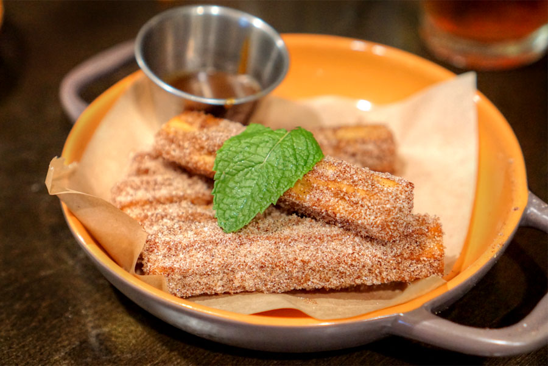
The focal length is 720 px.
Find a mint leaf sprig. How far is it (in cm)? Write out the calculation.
Pixel: (259, 171)
Edges: (214, 209), (305, 130)
Size in the image = √((305 - 214)² + (209 - 130)²) = 121 px
Physical size ≈ 3.8 cm
Depth = focal length × physical size / size in the image = 720 × 3.8 / 121 = 22.6 cm
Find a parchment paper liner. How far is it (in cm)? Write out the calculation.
Pixel: (420, 155)
Edges: (52, 191), (475, 170)
Size in the image = √((475 - 52)² + (191 - 170)²) = 424 px
Physical size ≈ 16.0 cm
Depth = focal length × physical size / size in the image = 720 × 16.0 / 424 = 27.2 cm
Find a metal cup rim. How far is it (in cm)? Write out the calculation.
Pixel: (211, 12)
Edges: (136, 41), (288, 60)
Size in the image = √((288 - 136)² + (60 - 41)²) = 153 px
Physical size ≈ 6.3 cm
Depth = focal length × physical size / size in the image = 720 × 6.3 / 153 = 29.6 cm
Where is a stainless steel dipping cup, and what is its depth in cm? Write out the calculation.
Pixel: (209, 58)
Edges: (134, 50), (288, 66)
Size in the image = √((288 - 134)² + (66 - 50)²) = 155 px
Physical size ≈ 6.5 cm
Depth = focal length × physical size / size in the image = 720 × 6.5 / 155 = 30.2 cm
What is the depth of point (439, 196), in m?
0.27
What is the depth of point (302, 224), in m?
0.23
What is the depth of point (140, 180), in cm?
25.3
